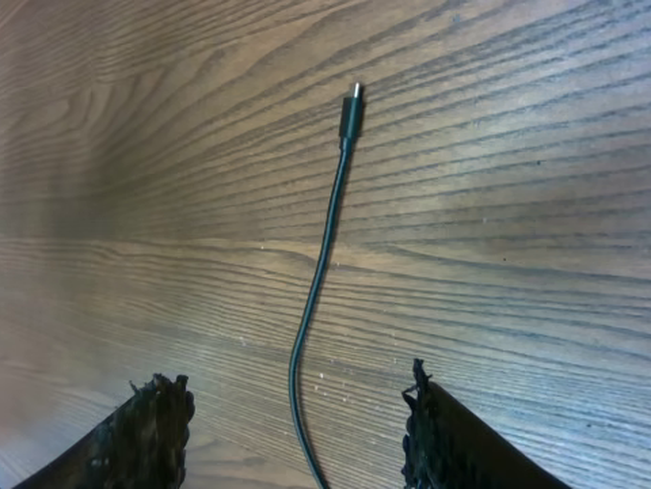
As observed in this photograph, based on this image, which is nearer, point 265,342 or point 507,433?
point 507,433

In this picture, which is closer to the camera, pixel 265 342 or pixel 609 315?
pixel 609 315

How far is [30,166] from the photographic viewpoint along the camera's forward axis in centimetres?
41.9

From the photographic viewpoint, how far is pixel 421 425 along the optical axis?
3.57 inches

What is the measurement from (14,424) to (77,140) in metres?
0.47

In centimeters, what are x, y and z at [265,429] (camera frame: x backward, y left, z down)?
(-31.4, 4.4, 13.3)

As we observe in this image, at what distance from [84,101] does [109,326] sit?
20.1 centimetres

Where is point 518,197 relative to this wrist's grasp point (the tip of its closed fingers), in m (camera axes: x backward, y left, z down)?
(-0.100, -0.089, -0.055)

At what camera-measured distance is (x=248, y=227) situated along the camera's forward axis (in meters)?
0.28

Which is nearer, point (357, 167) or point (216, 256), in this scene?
point (357, 167)

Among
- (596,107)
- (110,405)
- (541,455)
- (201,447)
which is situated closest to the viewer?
(596,107)

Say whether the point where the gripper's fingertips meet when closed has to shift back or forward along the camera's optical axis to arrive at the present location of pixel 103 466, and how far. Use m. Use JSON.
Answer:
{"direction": "back", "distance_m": 0.038}

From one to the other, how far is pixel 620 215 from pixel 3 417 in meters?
0.77

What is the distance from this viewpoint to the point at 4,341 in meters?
0.55

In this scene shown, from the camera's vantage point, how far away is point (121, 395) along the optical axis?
1.359 feet

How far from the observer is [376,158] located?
226mm

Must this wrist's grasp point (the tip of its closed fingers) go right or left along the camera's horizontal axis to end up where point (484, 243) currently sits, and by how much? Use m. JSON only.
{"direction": "right", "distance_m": 0.078}

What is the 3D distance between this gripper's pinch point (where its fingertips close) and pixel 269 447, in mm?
250

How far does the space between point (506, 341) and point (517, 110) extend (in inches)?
4.11

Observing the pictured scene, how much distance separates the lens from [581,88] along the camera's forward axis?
175mm

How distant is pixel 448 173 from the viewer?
0.21 m

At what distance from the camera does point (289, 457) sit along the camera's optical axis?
12.07 inches

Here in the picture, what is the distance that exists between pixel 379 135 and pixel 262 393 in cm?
19.4

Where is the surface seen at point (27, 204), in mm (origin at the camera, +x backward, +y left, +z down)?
(-436, 307, -41)

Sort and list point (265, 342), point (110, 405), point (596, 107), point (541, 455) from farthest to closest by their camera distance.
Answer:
point (110, 405) > point (265, 342) > point (541, 455) > point (596, 107)

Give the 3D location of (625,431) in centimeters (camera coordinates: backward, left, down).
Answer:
(-19.2, -12.8, 7.9)

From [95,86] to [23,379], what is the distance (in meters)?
0.41
